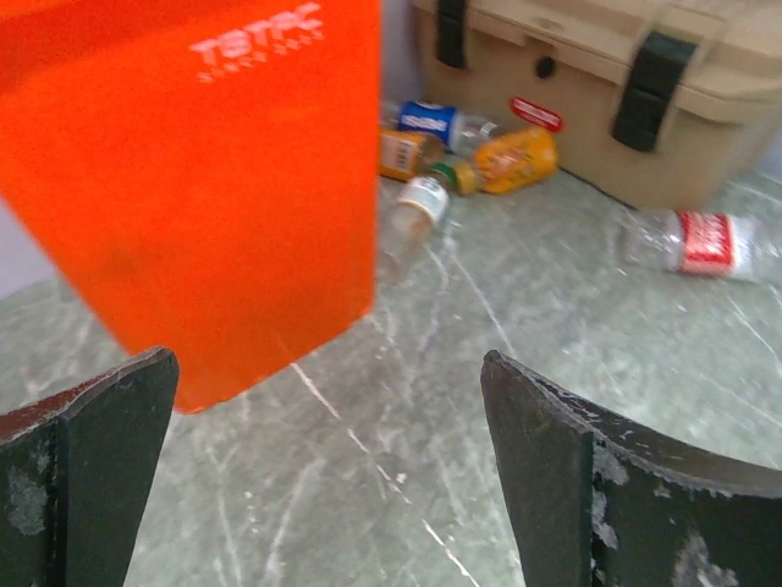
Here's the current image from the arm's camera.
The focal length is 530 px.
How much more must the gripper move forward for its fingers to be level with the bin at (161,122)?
About 6.7 in along the axis.
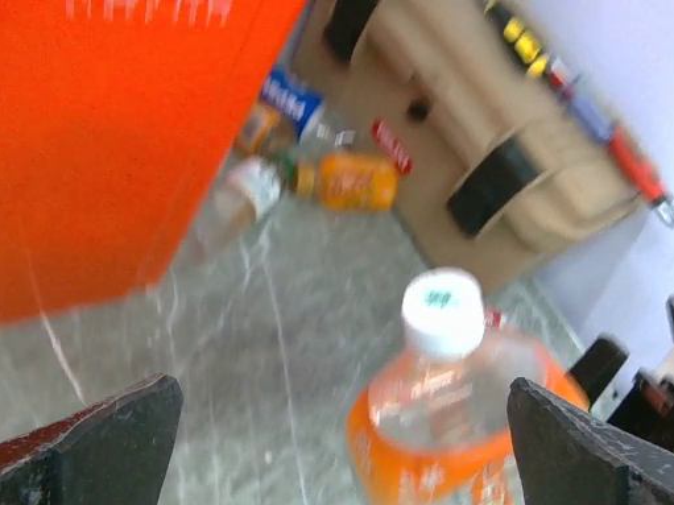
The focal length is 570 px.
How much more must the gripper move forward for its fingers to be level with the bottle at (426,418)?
About 1.3 in along the axis.
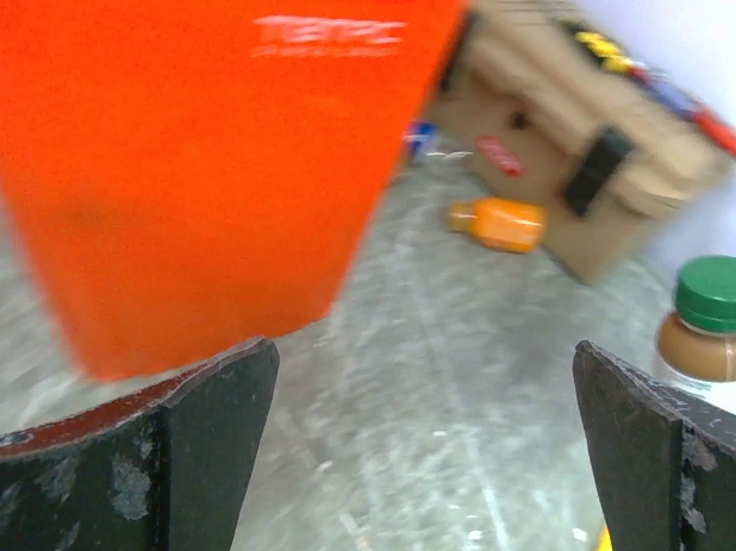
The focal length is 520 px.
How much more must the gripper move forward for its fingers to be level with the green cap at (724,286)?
About 2.8 in along the axis.
